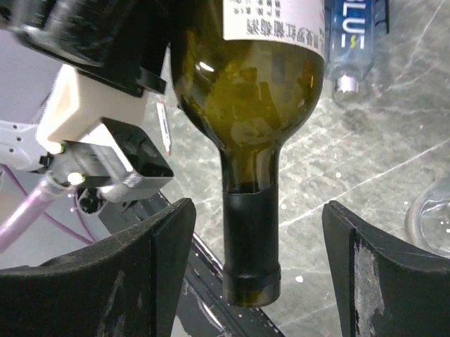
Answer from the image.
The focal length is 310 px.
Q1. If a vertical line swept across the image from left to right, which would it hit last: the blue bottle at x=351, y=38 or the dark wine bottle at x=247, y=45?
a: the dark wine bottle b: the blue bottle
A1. b

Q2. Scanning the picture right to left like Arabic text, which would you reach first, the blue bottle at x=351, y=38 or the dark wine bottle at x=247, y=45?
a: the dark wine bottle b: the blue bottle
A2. b

